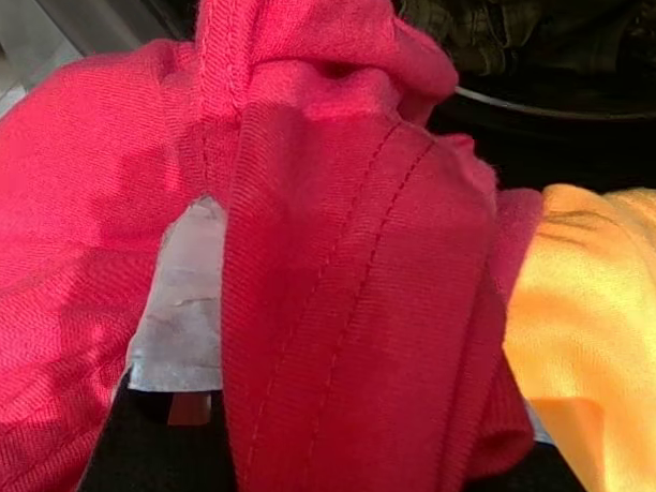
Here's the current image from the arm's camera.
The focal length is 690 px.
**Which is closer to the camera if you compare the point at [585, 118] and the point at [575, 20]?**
point at [585, 118]

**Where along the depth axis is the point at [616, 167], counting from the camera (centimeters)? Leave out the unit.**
42.1

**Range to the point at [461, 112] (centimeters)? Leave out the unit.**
49.8

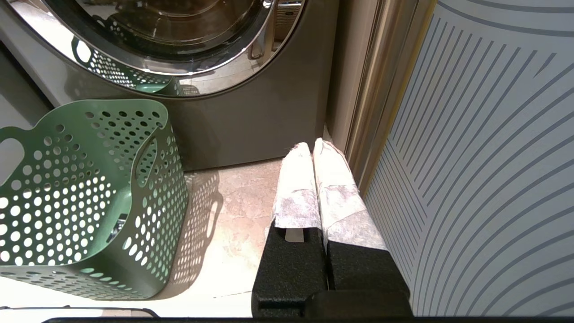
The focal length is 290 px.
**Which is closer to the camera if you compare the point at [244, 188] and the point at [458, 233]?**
point at [458, 233]

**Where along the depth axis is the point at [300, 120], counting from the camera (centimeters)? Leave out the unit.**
81.7

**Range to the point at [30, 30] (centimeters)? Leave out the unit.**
52.7

